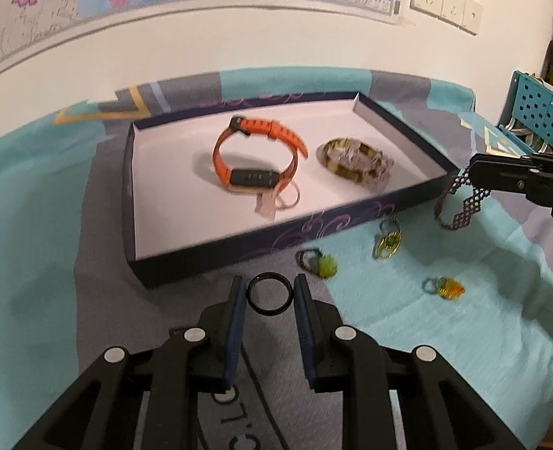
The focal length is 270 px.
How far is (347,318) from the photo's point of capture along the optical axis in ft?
0.511

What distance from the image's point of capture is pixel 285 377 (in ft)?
0.428

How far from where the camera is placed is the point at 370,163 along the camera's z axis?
0.248 m

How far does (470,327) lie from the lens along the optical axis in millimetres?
147

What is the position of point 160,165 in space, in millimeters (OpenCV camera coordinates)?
(-113, -57, 238)

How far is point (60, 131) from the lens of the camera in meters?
0.259

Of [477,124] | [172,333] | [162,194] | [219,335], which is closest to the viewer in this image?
[219,335]

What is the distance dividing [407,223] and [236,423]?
0.647 feet

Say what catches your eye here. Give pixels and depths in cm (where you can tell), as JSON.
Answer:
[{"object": "dark purple beaded bracelet", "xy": [462, 203]}, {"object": "orange-stone ring", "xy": [447, 288]}, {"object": "dark blue box", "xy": [266, 239], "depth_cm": 16.7}, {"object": "orange watch", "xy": [253, 160], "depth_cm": 25.1}, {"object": "black ring", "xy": [269, 278]}, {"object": "blue chair", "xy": [536, 112]}]

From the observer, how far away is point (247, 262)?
17.8cm

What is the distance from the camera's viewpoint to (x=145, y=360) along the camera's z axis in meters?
0.071

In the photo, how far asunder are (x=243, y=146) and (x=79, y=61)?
258 mm

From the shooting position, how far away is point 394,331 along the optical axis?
5.89 inches

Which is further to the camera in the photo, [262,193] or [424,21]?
[424,21]

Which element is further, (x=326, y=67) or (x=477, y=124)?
(x=477, y=124)

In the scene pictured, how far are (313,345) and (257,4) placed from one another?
15.02 inches

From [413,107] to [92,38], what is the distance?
52.1cm

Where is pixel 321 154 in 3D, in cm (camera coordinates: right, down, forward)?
(4.5, -7.0, 25.8)
